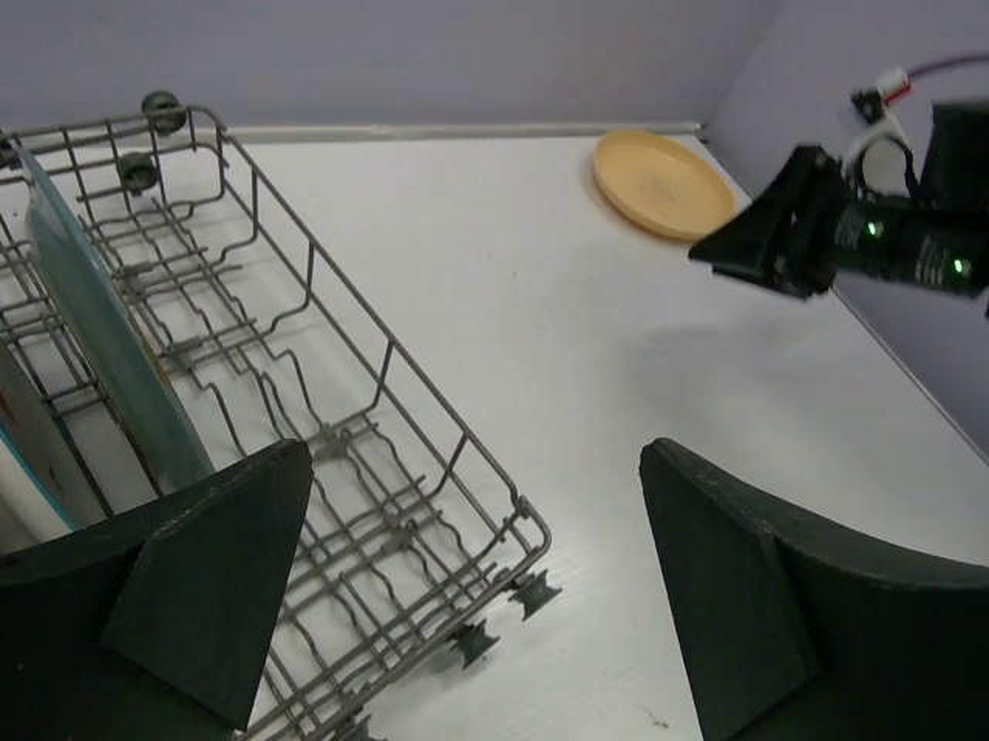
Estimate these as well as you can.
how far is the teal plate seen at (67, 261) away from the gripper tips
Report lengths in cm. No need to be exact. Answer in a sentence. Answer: The teal plate seen at (67, 261) is 22 cm away.
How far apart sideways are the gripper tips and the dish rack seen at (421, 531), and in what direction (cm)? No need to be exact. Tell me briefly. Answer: Probably 5 cm left.
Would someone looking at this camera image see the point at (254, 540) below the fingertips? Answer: Yes.
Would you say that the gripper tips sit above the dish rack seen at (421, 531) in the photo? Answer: Yes.
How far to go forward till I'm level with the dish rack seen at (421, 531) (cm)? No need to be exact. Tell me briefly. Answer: The dish rack seen at (421, 531): 11 cm.
